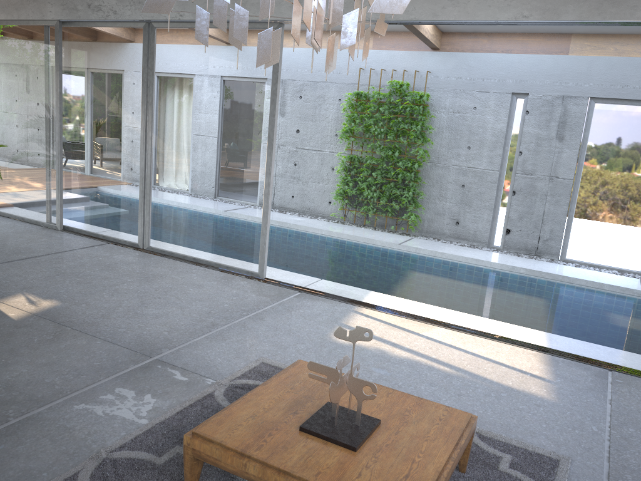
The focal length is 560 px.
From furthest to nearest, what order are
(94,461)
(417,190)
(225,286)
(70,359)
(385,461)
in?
(417,190) > (225,286) > (70,359) > (94,461) > (385,461)

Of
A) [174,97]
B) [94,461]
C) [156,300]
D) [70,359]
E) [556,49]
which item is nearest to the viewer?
[94,461]

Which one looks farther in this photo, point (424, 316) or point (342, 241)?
point (342, 241)

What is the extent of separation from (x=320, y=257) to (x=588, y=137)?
14.4 feet

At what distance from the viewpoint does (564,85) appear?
824 cm

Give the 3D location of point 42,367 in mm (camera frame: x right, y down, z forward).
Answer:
(-1878, 855, 3746)

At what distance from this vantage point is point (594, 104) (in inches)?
321

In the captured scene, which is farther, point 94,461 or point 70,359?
point 70,359

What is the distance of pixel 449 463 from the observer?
2512 millimetres

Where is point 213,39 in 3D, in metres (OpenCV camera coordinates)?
(-1.17, -2.21, 6.10)

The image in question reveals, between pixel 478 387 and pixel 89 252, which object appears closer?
pixel 478 387

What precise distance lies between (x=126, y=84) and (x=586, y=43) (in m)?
6.48

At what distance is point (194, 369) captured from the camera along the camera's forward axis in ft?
12.9

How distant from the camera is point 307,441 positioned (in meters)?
2.55

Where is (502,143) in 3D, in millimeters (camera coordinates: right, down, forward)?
(2883, -1528, 8772)

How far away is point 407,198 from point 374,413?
686 cm

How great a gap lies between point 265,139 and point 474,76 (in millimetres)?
4441

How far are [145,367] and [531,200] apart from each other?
6.78 metres

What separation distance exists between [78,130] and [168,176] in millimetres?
1626

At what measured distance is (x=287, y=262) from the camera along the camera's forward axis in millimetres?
7305

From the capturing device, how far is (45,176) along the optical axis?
7.62m

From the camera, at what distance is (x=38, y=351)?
3.97 meters

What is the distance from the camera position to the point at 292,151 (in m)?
10.6
